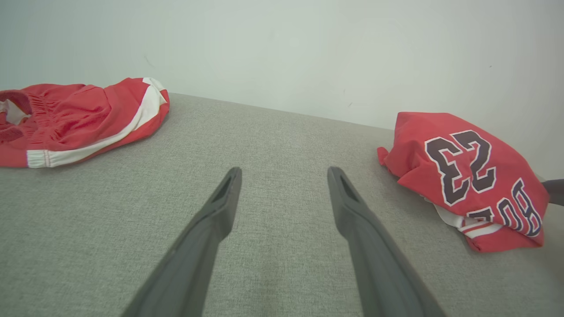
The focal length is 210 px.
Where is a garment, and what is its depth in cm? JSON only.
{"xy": [453, 163], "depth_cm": 23.1}
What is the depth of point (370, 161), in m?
0.336
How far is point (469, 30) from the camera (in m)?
0.545
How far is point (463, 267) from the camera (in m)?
0.218
